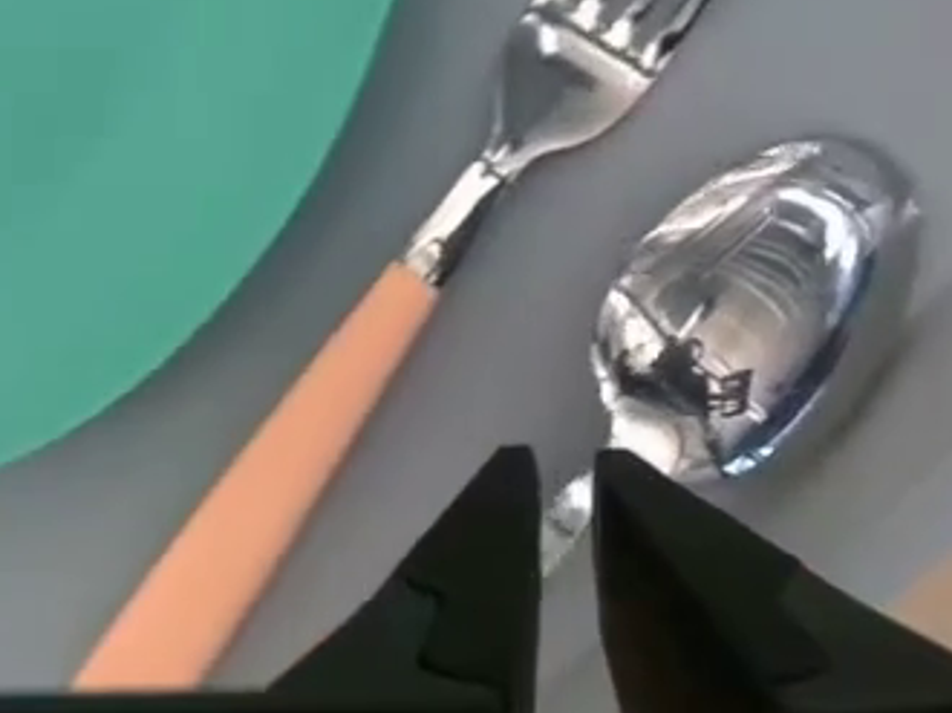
Prompt: If one sentence says the spoon at (748,336) is not left of centre and another says the spoon at (748,336) is not right of centre, which sentence is wrong, the second or the first?
1: the second 2: the first
Response: 1

Prompt: If the fork at (413,275) were slid straight toward the spoon at (748,336), would it move right or left across the image?
1: right 2: left
Response: 1

